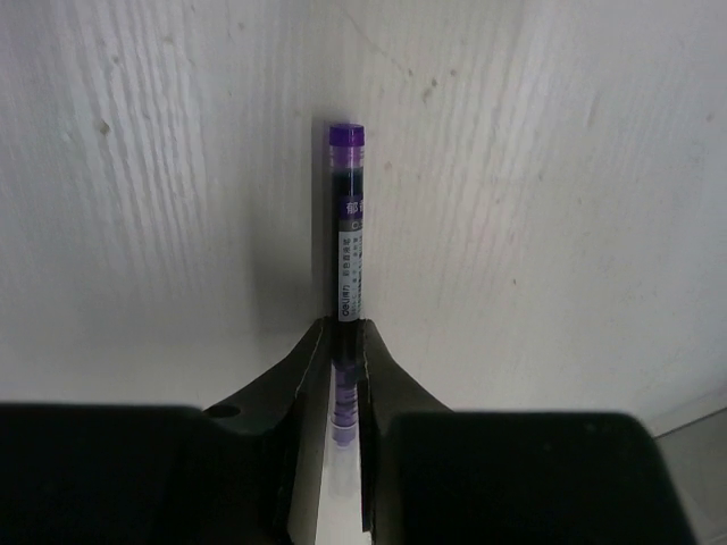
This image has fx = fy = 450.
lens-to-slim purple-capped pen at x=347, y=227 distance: 12.8 cm
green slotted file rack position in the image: green slotted file rack not found
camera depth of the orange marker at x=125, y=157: not in frame
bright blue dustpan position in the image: can't see any bright blue dustpan
